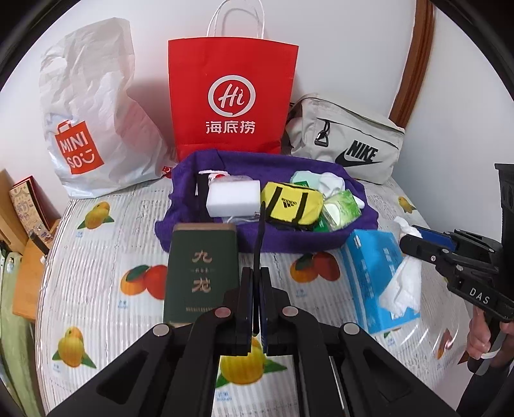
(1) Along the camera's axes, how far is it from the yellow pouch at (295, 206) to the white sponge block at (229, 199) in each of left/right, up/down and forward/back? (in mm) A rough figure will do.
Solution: 103 millimeters left, 8 millimeters up and 30 millimeters back
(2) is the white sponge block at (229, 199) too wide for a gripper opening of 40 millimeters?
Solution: Yep
